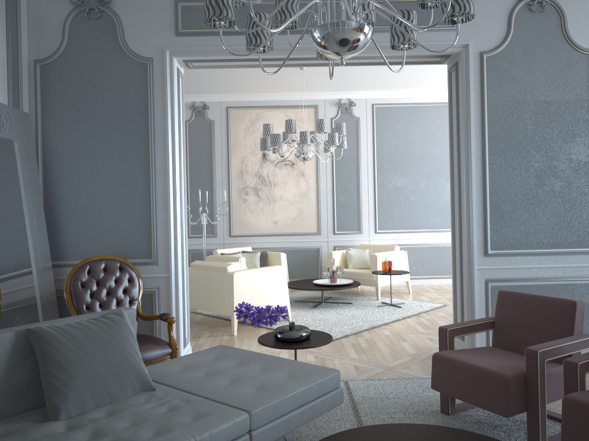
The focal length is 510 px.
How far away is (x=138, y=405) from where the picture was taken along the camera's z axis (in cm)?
193

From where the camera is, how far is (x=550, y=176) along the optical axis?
141 inches

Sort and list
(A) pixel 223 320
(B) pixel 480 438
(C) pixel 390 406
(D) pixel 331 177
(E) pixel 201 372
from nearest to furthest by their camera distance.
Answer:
(B) pixel 480 438 → (E) pixel 201 372 → (C) pixel 390 406 → (A) pixel 223 320 → (D) pixel 331 177

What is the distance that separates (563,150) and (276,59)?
2.13m

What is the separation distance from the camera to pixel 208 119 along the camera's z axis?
7172mm

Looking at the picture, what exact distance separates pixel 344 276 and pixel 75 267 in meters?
3.75

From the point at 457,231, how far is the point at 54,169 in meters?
2.90

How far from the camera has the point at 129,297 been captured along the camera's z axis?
3.35 metres

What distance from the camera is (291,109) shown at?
7202 mm

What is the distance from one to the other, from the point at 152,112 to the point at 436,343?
2.82m

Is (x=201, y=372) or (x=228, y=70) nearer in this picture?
(x=201, y=372)

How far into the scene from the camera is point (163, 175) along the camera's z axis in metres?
3.55

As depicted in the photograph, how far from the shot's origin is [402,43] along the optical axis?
218 cm

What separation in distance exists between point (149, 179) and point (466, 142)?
88.2 inches

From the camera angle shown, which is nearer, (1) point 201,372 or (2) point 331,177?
(1) point 201,372

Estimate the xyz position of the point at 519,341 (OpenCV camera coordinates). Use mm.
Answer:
(1175, 680, 2668)

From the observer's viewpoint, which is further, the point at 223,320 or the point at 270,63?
the point at 223,320

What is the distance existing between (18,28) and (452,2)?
2913mm

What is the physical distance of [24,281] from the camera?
3.10 m

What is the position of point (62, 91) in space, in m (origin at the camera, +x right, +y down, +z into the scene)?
(-1.61, -0.84, 3.54)

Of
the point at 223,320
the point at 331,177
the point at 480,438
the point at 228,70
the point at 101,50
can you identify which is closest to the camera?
the point at 480,438

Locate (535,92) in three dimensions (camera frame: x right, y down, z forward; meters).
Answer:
(1.70, -0.84, 3.59)

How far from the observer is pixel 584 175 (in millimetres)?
3594
